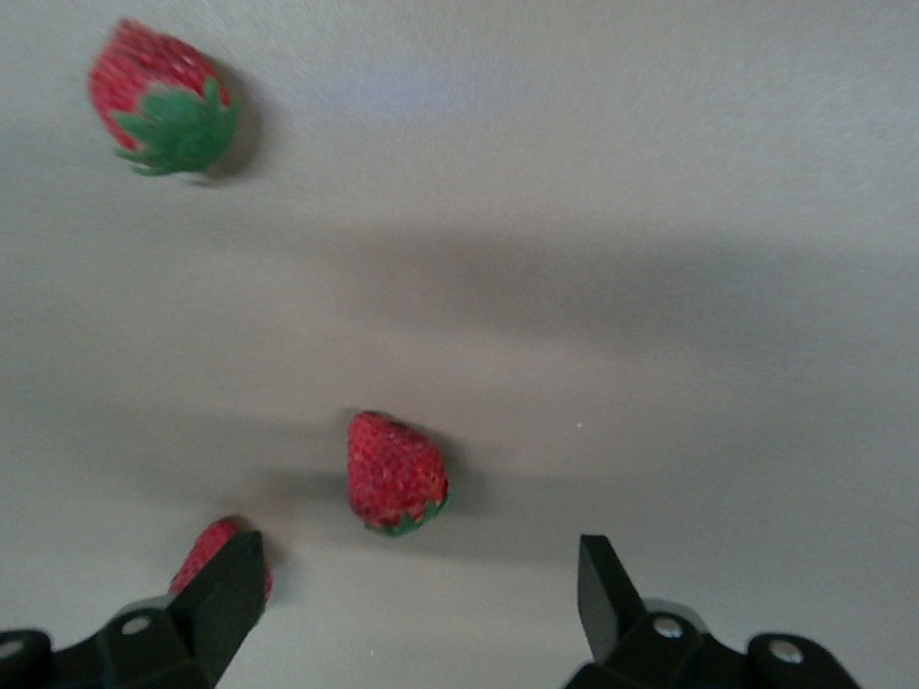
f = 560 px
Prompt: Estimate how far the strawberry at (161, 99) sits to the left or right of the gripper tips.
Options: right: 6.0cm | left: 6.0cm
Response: left: 6.0cm

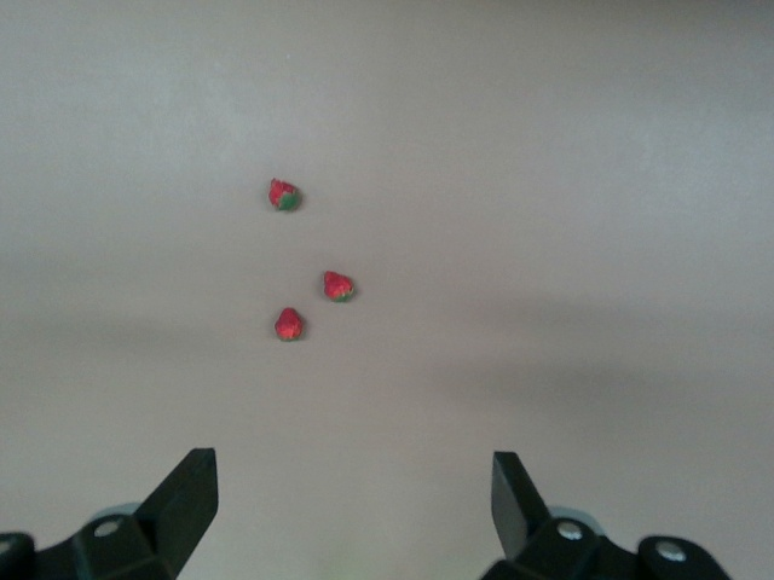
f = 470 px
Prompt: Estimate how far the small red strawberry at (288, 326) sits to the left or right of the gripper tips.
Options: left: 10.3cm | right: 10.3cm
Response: left: 10.3cm

